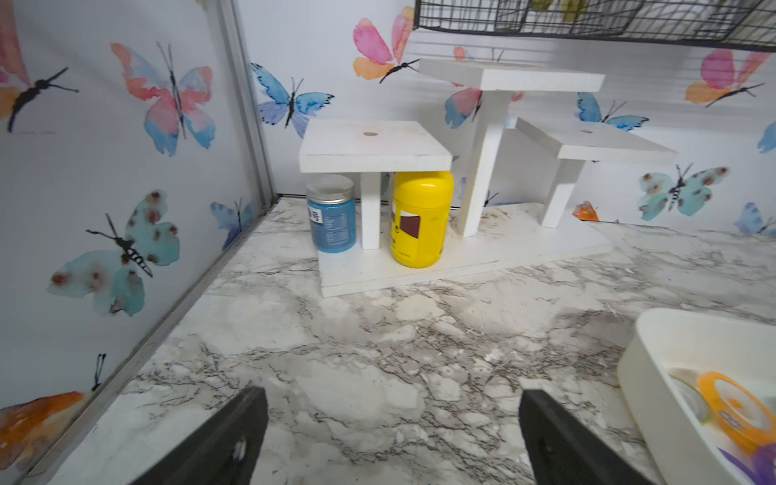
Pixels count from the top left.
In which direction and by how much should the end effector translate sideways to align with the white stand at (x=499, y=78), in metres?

Close to 0.098 m right.

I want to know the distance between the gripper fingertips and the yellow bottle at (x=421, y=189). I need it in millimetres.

I estimate 232 mm.

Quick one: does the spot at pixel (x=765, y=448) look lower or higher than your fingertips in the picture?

The spot at pixel (x=765, y=448) is lower in the picture.

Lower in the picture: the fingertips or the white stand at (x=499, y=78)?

The fingertips are lower in the picture.

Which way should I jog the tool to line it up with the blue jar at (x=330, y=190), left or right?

Left.

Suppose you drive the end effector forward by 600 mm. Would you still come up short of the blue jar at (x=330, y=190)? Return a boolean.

false

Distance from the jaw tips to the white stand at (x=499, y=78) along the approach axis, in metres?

That'd be 0.224 m.

